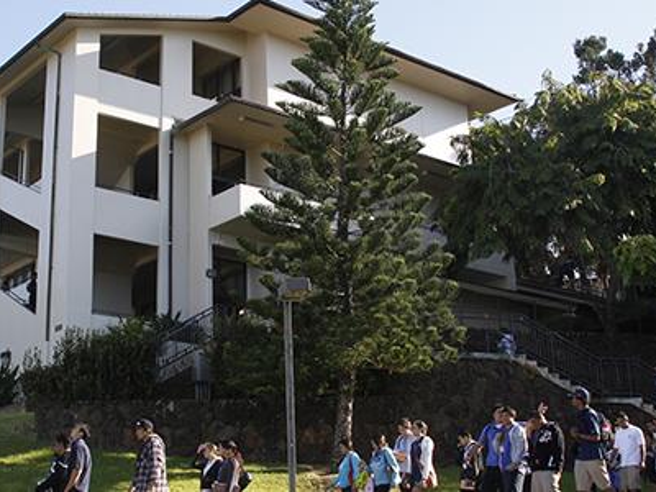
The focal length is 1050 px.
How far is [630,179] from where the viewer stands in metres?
27.5

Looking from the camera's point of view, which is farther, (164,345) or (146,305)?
(146,305)

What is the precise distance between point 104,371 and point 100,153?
9.22 metres

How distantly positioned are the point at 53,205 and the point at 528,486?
1540 cm

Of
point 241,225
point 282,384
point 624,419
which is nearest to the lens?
point 624,419

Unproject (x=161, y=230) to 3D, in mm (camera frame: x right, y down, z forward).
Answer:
(-4172, -392, 26076)

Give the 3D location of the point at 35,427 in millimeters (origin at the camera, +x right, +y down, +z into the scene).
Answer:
(-5736, 3561, 20179)

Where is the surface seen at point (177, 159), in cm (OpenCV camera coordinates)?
(-388, -223, 2692)

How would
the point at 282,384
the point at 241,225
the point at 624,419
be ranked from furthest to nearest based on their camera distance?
1. the point at 241,225
2. the point at 282,384
3. the point at 624,419

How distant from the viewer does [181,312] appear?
25516 mm

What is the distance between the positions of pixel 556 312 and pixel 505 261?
4.55 metres

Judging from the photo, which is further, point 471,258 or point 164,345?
point 471,258

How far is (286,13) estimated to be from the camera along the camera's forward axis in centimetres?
2721

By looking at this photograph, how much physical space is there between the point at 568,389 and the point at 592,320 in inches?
510

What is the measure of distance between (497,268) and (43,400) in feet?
52.1

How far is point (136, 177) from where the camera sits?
28860 mm

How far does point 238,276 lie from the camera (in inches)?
1092

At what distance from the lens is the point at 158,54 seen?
2857 centimetres

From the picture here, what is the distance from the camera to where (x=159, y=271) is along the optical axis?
84.1 feet

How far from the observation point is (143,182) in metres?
28.7

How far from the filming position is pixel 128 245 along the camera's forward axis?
28.0 m

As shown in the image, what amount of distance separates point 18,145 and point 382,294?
15.0 metres

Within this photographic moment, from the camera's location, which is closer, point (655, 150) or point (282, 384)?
point (282, 384)
